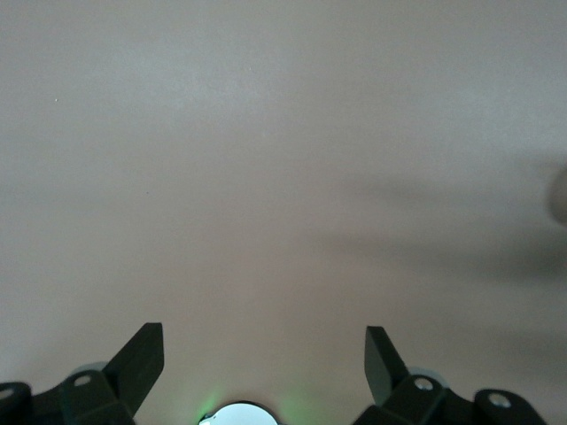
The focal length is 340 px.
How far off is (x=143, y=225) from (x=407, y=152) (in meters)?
0.465

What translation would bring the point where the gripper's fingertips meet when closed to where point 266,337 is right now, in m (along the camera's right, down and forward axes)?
(-0.027, 0.165, 0.476)

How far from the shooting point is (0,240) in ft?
2.051

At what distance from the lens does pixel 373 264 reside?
59.5 cm

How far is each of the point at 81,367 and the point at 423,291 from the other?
26.52 inches

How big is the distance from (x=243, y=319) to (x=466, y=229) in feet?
1.382

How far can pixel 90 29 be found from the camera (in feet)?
1.753

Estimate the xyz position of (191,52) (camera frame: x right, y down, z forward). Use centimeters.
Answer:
(-14.8, -25.6, 53.4)

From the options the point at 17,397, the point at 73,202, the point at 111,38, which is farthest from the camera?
the point at 73,202

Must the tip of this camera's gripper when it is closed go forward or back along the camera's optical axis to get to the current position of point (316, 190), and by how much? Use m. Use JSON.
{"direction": "forward", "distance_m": 0.408}

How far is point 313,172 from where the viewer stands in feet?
1.855

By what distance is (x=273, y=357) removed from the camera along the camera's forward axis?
2.128 feet

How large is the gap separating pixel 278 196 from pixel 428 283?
0.992 ft

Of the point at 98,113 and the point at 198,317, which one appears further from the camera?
the point at 198,317

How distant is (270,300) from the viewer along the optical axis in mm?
622

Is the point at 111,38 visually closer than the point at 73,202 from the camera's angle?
Yes

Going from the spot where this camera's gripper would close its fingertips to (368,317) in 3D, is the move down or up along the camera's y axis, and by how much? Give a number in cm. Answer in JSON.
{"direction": "down", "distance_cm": 12.0}

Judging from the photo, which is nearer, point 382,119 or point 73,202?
point 382,119

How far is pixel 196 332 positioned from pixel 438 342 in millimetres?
447

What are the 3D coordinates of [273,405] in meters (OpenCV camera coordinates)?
(-0.026, 0.375, 0.674)

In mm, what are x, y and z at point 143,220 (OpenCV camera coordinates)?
(-250, 8, 601)

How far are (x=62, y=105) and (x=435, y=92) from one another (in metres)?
0.602

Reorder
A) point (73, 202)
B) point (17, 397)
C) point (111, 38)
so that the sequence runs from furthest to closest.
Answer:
point (73, 202)
point (111, 38)
point (17, 397)

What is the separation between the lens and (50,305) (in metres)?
0.650

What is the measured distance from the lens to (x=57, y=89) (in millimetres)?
558

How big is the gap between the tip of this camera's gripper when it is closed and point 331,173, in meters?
0.430

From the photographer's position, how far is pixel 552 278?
0.581m
